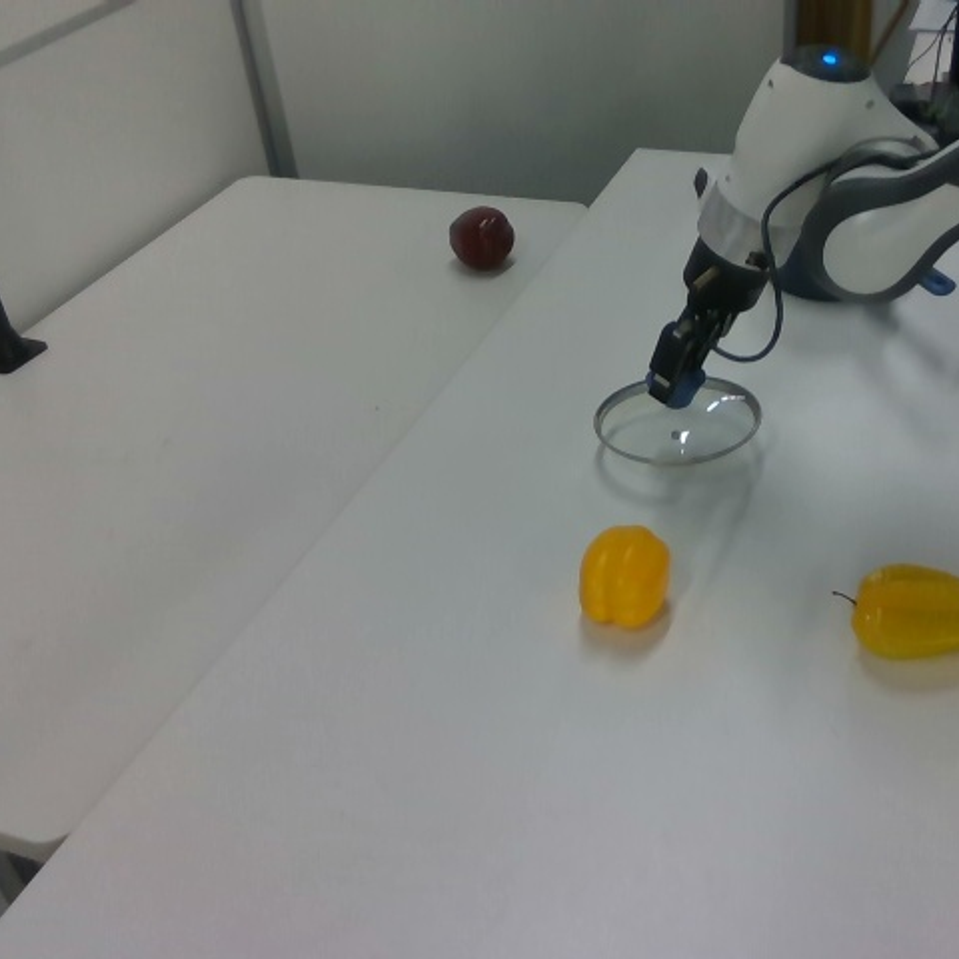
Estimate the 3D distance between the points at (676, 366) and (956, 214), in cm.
30.5
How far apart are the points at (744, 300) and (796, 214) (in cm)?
9.7
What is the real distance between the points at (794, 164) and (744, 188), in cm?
5.0
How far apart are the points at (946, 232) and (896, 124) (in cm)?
12.2
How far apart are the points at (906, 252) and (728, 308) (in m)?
0.213
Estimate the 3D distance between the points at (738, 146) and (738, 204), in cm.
4.7
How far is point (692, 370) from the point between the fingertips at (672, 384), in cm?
3.1
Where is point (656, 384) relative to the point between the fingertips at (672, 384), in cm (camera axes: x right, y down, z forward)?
-1.9, 0.3, -4.2
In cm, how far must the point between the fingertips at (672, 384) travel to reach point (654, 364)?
8.1
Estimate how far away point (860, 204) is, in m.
0.908
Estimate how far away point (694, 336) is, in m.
1.125
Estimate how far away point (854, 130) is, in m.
0.972
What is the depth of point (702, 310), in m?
1.100
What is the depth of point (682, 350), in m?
1.098
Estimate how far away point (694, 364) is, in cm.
121.8
